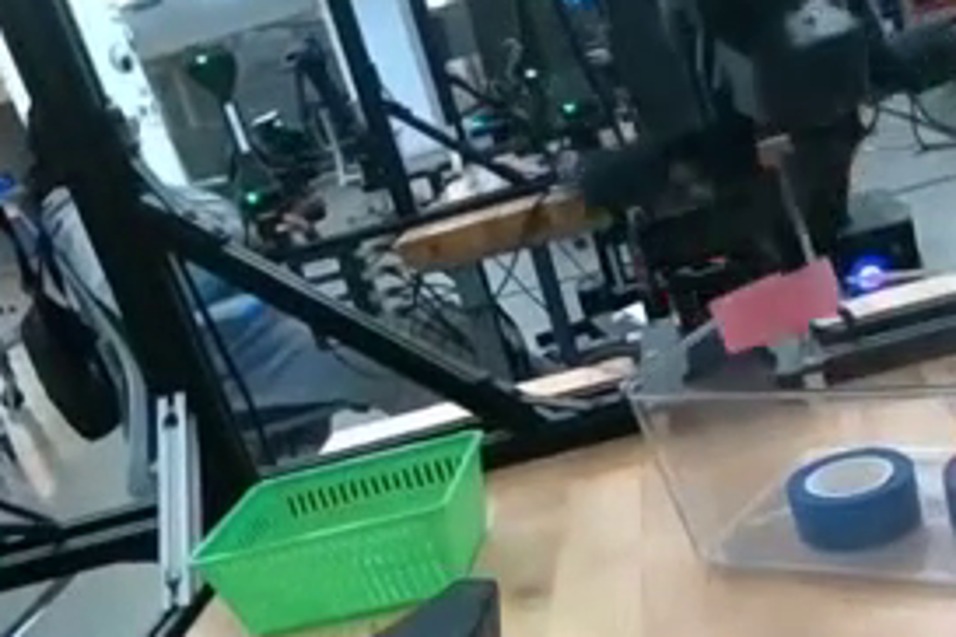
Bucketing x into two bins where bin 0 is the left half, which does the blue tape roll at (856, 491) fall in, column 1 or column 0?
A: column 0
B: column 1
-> B: column 1
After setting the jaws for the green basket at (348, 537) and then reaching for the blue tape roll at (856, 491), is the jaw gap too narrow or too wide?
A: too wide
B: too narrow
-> A: too wide
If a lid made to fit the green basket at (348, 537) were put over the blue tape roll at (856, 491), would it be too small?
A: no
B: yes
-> A: no
